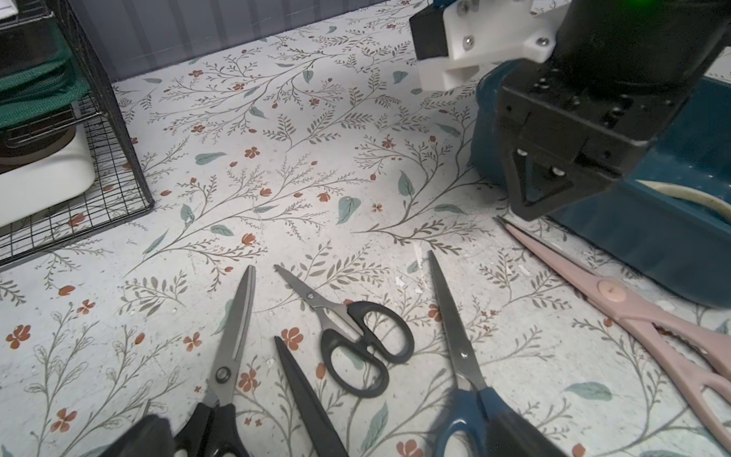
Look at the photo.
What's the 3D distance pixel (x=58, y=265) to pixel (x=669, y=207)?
roughly 44.0cm
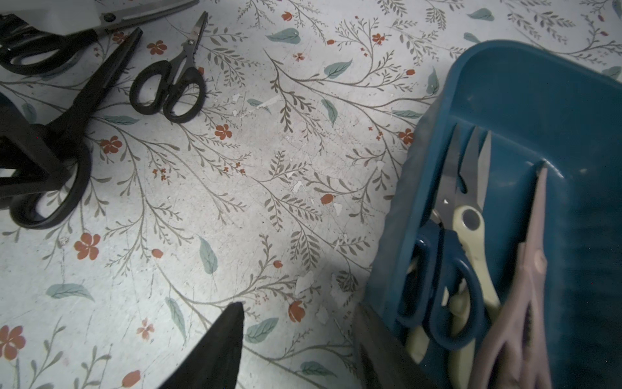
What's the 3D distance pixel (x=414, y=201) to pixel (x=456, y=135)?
roughly 12.3cm
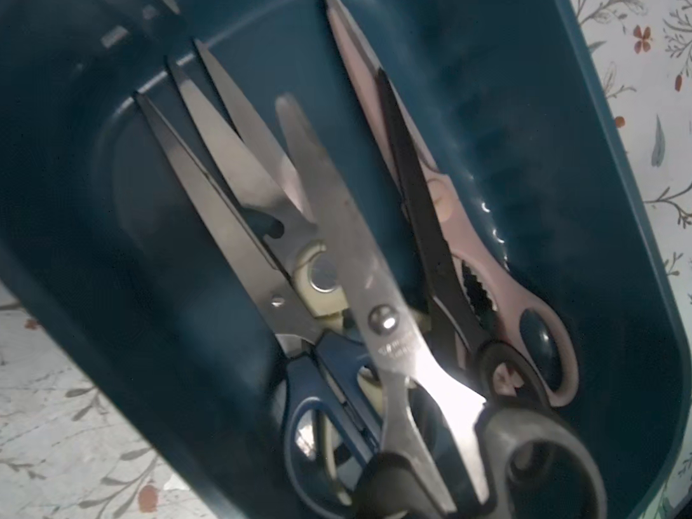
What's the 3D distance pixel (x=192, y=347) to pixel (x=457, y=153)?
roughly 13.1cm
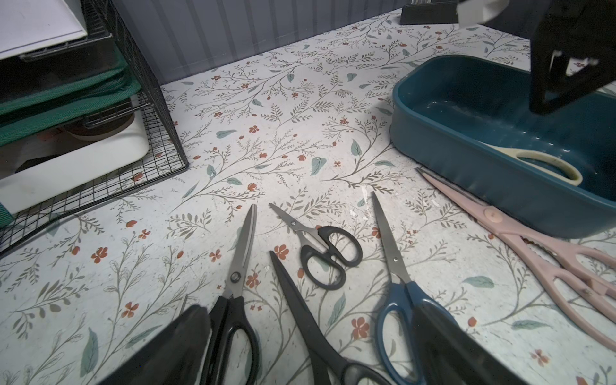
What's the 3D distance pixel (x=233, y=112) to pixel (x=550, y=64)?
roughly 38.4cm
